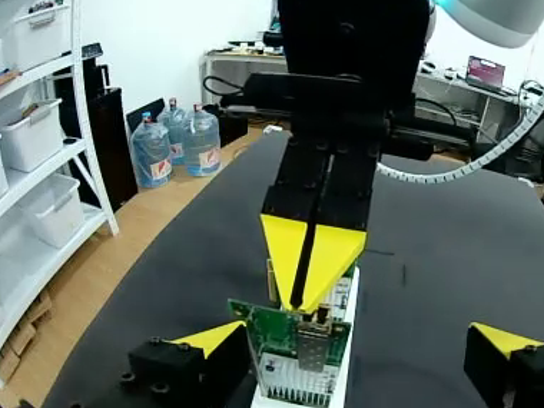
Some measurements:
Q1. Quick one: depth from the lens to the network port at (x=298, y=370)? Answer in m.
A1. About 0.17 m.

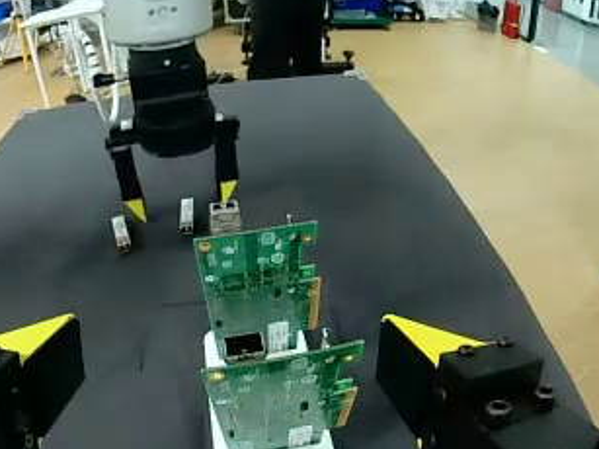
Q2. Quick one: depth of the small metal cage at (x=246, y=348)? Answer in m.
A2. About 0.27 m.

